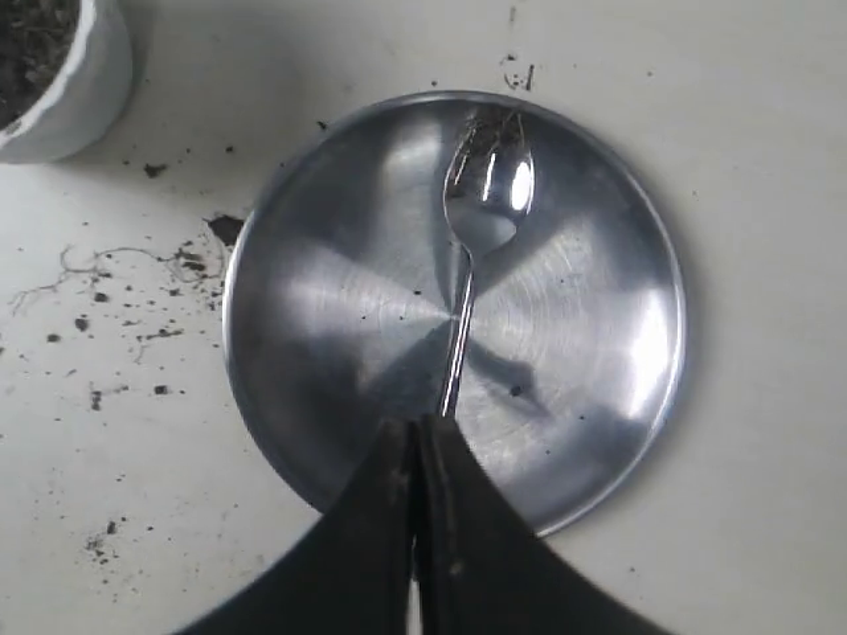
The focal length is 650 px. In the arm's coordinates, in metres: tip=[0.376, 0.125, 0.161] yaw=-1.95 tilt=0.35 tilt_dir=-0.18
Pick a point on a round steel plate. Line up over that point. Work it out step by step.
Round steel plate: pixel (348, 258)
Going straight down, the gripper lands at: (441, 357)
Error right in the image ≈ -0.043 m
Error up in the image ≈ 0.044 m
Image right, in the arm's axes = (cos(yaw), sin(yaw)) = (cos(-1.95), sin(-1.95)) = (-0.370, -0.929)
Image up, in the arm's axes = (-sin(yaw), cos(yaw)) = (0.929, -0.370)
Move = error right × image right + error up × image up = -0.043 × (-0.370, -0.929) + 0.044 × (0.929, -0.370) = (0.057, 0.024) m
Goal = tip + move = (0.376, 0.125) + (0.057, 0.024) = (0.433, 0.149) m
Distance to move = √(0.057² + 0.024²) = 0.062 m
Already lined up (within 0.02 m)? 0.062 ≥ 0.02, so no
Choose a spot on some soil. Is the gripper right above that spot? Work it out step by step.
Soil: pixel (36, 27)
Going straight down, the gripper lands at: (441, 357)
Error right in the image ≈ -0.178 m
Error up in the image ≈ 0.141 m
Image right, in the arm's axes = (cos(yaw), sin(yaw)) = (cos(-1.95), sin(-1.95)) = (-0.370, -0.929)
Image up, in the arm's axes = (-sin(yaw), cos(yaw)) = (0.929, -0.370)
Move = error right × image right + error up × image up = -0.178 × (-0.370, -0.929) + 0.141 × (0.929, -0.370) = (0.197, 0.113) m
Goal = tip + move = (0.376, 0.125) + (0.197, 0.113) = (0.573, 0.238) m
Distance to move = √(0.197² + 0.113²) = 0.227 m
Lined up (within 0.02 m)? 0.227 ≥ 0.02, so no
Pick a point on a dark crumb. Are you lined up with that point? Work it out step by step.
Dark crumb: pixel (151, 171)
Going straight down, the gripper lands at: (441, 357)
Error right in the image ≈ -0.136 m
Error up in the image ≈ 0.082 m
Image right, in the arm's axes = (cos(yaw), sin(yaw)) = (cos(-1.95), sin(-1.95)) = (-0.370, -0.929)
Image up, in the arm's axes = (-sin(yaw), cos(yaw)) = (0.929, -0.370)
Move = error right × image right + error up × image up = -0.136 × (-0.370, -0.929) + 0.082 × (0.929, -0.370) = (0.126, 0.096) m
Goal = tip + move = (0.376, 0.125) + (0.126, 0.096) = (0.502, 0.221) m
Distance to move = √(0.126² + 0.096²) = 0.158 m
Lined up (within 0.02 m)? 0.158 ≥ 0.02, so no
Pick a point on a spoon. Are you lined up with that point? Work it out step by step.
Spoon: pixel (490, 181)
Going straight down, the gripper lands at: (441, 357)
Error right in the image ≈ 0.020 m
Error up in the image ≈ 0.078 m
Image right, in the arm's axes = (cos(yaw), sin(yaw)) = (cos(-1.95), sin(-1.95)) = (-0.370, -0.929)
Image up, in the arm's axes = (-sin(yaw), cos(yaw)) = (0.929, -0.370)
Move = error right × image right + error up × image up = 0.020 × (-0.370, -0.929) + 0.078 × (0.929, -0.370) = (0.065, -0.047) m
Goal = tip + move = (0.376, 0.125) + (0.065, -0.047) = (0.441, 0.078) m
Distance to move = √(0.065² + (-0.047)²) = 0.080 m
Lined up (within 0.02 m)? 0.080 ≥ 0.02, so no
